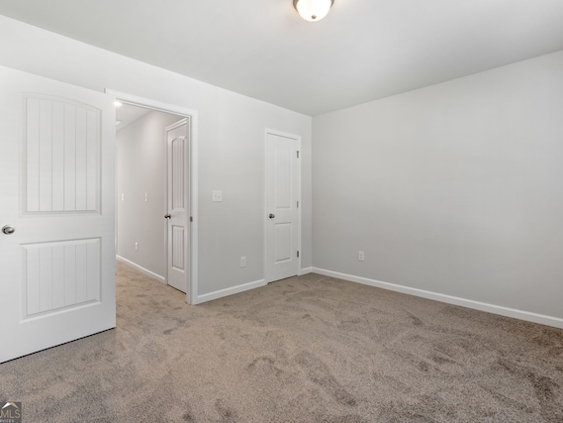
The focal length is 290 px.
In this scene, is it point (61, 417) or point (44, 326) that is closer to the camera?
point (61, 417)

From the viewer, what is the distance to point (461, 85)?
10.2ft

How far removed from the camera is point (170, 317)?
9.03 ft

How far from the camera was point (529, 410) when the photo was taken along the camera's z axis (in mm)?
1572

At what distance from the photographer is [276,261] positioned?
4.08 meters

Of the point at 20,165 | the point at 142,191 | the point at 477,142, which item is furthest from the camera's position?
the point at 142,191

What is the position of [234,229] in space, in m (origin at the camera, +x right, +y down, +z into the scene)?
(-0.57, 0.22, 3.53)

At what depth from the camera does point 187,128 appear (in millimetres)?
3112

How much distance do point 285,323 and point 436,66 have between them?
2811 mm

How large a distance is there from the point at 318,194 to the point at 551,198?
260 cm

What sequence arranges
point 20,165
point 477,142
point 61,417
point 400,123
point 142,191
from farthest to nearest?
point 142,191, point 400,123, point 477,142, point 20,165, point 61,417

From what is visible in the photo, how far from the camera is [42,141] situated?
2102 mm

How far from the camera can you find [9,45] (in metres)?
2.04

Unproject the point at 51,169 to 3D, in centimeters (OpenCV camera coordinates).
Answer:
(-173, -31, 215)

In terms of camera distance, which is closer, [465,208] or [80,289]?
[80,289]

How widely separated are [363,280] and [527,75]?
9.01 ft

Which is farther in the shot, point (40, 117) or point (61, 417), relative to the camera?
point (40, 117)

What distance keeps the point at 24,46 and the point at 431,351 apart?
3.74 metres

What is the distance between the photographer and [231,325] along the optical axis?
259 centimetres

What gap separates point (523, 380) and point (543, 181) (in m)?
1.78

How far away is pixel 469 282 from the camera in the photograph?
3111 millimetres

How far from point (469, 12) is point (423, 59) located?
675 mm

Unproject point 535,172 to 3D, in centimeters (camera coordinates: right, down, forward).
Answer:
(231, -35, 272)
